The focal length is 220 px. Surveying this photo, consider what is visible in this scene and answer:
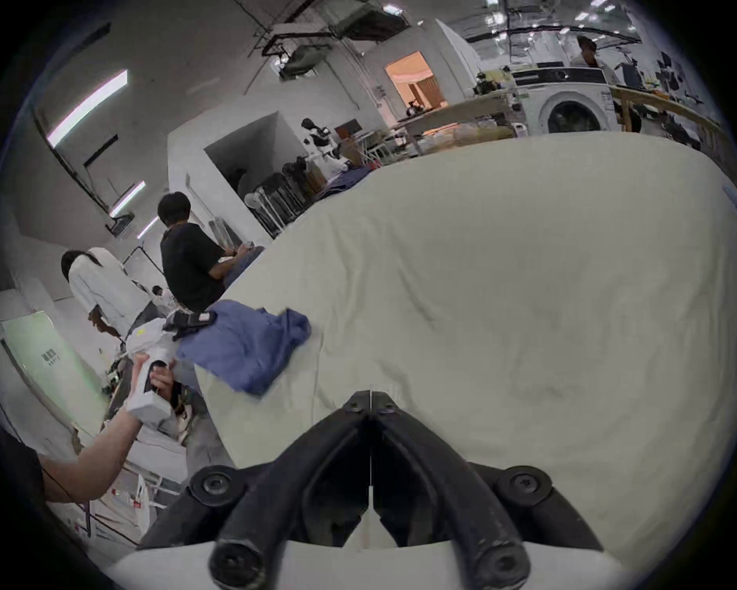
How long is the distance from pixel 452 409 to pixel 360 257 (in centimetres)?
32.8

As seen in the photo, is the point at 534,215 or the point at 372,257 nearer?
the point at 534,215

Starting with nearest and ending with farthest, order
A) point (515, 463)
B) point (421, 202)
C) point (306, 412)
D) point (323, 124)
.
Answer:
1. point (515, 463)
2. point (306, 412)
3. point (421, 202)
4. point (323, 124)

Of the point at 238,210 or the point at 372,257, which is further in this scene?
the point at 238,210

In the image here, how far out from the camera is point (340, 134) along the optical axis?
4.360m

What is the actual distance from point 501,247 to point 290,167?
5.185m

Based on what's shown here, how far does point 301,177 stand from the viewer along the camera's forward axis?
4.141 m

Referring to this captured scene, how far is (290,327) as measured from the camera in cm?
33.7

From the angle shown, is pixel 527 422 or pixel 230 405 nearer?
pixel 527 422

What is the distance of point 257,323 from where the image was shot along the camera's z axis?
1.104 feet

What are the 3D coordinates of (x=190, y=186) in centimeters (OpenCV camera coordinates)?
(-318.0, -194.2, 281.7)

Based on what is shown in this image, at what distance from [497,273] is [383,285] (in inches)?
6.62

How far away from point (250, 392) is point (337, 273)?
270mm

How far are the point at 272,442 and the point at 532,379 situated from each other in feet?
0.985

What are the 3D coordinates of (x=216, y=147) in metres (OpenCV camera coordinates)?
(-3.034, -2.943, 3.109)

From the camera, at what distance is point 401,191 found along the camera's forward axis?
0.604 m

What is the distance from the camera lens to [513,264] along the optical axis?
24.2 centimetres

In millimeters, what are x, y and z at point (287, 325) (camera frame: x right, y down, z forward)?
(-128, 48, 336)

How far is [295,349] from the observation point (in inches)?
13.19

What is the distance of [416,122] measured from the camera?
1187 mm

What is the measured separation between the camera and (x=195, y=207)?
300.0 centimetres

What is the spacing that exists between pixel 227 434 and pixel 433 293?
1.264 feet

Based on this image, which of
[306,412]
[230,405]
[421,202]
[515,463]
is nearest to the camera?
[515,463]
